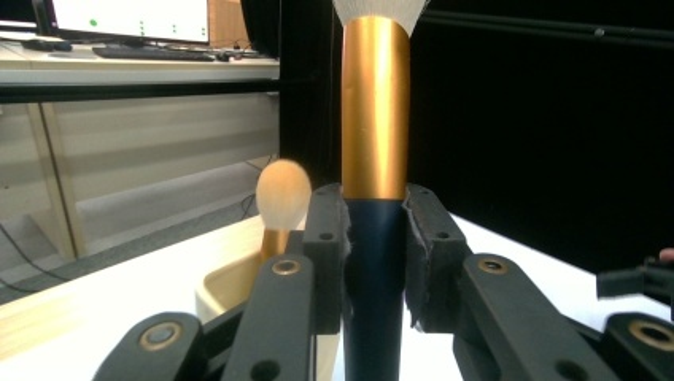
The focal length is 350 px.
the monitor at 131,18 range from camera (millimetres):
1426
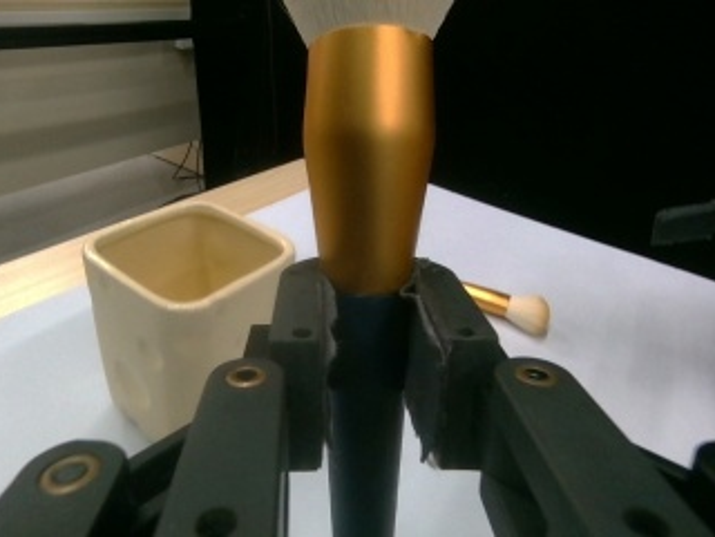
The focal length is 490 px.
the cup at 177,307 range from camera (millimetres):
191
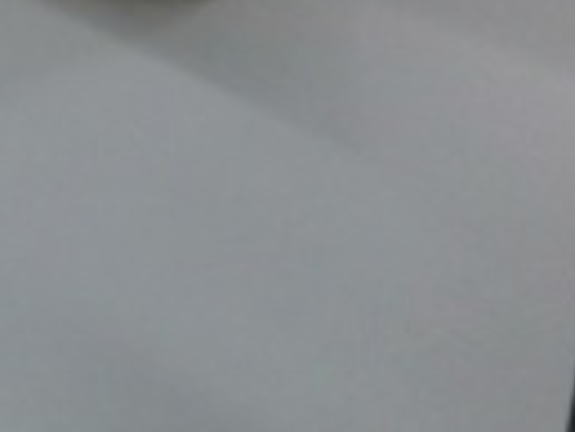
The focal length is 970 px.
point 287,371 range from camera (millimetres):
202
